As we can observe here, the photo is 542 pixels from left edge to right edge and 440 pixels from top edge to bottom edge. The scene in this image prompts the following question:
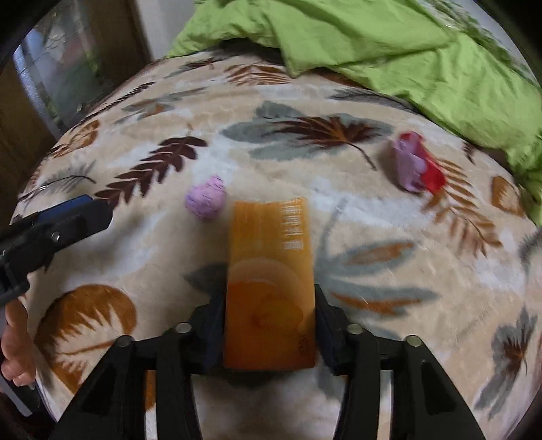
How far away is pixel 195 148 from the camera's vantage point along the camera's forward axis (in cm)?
18.7

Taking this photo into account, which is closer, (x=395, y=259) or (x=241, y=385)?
(x=241, y=385)

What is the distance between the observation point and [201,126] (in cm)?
20.4

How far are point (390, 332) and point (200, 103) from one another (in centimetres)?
32.1

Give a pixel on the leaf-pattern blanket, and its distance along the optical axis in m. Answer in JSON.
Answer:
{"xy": [390, 271], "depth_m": 0.126}

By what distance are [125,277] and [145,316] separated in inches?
1.43

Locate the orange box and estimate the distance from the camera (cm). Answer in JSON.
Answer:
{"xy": [269, 281], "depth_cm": 10.2}

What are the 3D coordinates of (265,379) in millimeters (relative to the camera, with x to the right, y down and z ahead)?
(-1, 86, 101)

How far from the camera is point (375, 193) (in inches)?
6.19

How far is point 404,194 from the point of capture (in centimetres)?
15.6

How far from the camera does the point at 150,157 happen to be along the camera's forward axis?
0.19 metres

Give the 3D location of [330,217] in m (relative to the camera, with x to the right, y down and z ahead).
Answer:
(0.047, -0.012, 0.148)

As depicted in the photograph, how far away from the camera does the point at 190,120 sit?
0.698ft

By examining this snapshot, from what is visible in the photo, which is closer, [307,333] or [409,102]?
[307,333]

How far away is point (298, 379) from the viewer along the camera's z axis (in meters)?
0.10

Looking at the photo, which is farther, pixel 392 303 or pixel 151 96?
pixel 151 96

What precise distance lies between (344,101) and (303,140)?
125 millimetres

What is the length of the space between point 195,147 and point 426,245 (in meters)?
0.23

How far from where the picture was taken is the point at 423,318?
0.11 m
